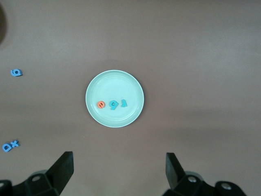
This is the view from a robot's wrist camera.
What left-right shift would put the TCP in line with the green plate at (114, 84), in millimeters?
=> 45 mm to the left
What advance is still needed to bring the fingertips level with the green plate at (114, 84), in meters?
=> approximately 0.396 m
